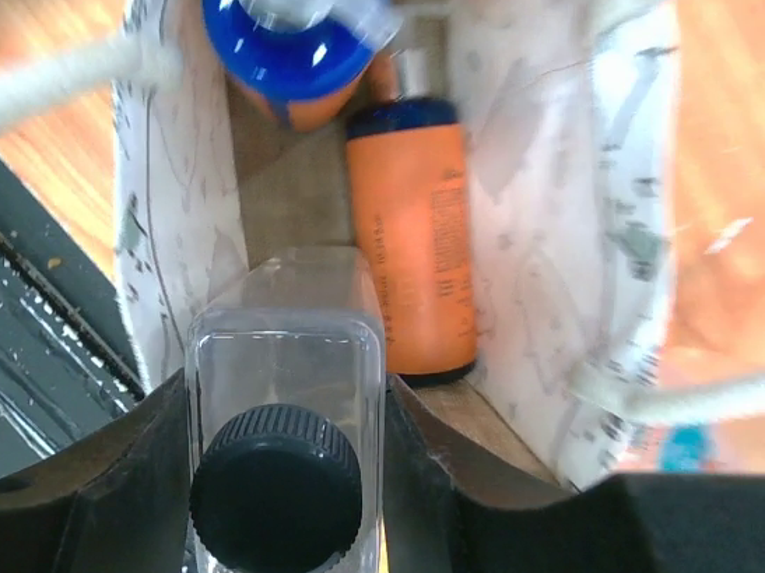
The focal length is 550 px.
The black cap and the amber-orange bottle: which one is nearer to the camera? The black cap
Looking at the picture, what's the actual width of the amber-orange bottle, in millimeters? 54 mm
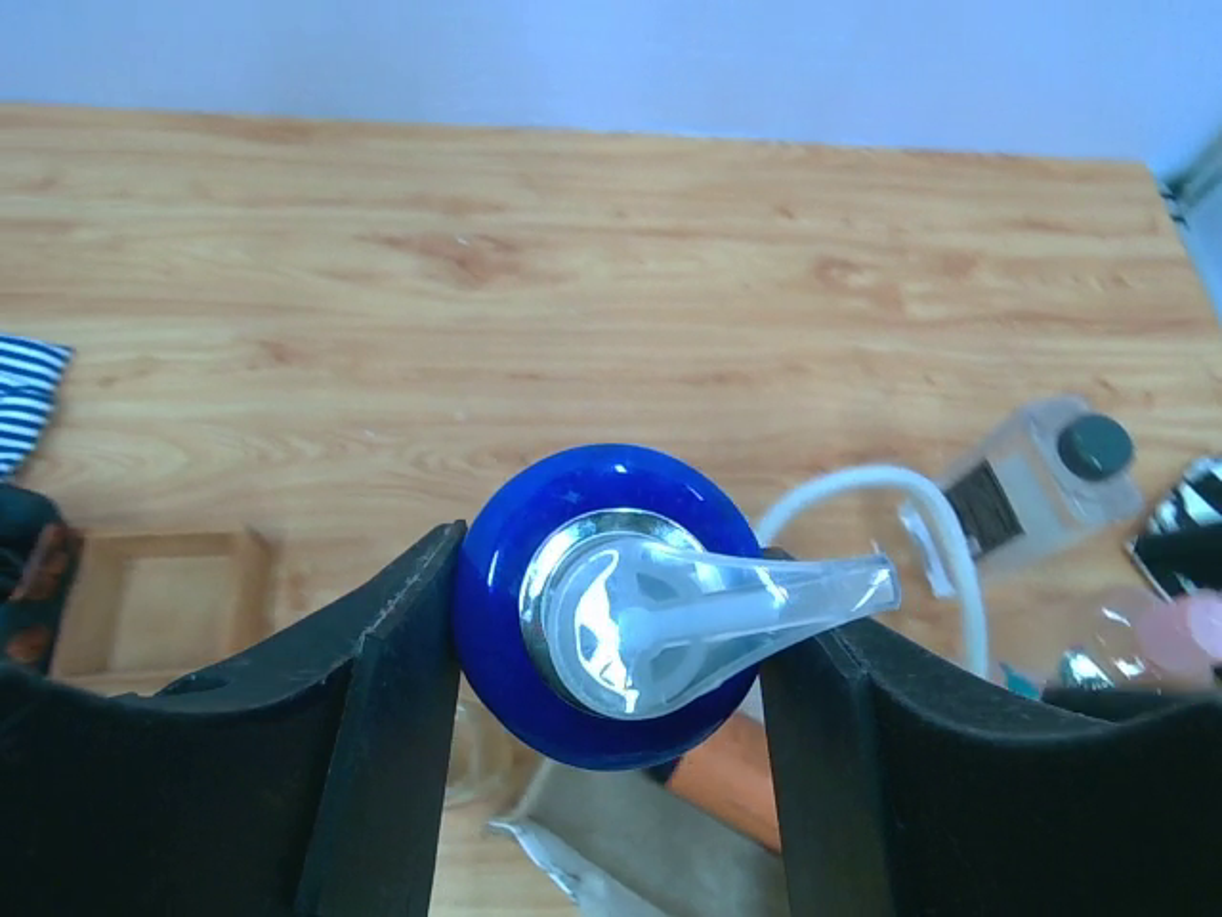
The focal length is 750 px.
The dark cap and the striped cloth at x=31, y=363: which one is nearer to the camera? The dark cap
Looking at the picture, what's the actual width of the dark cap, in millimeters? 35 mm
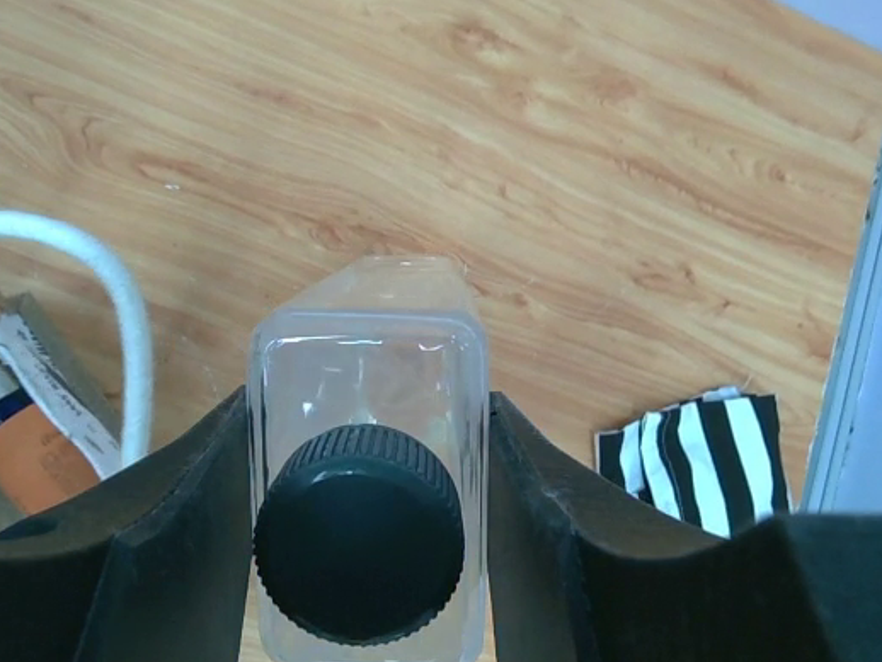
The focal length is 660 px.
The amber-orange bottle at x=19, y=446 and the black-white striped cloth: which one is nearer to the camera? The amber-orange bottle
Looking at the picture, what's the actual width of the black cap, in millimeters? 34 mm
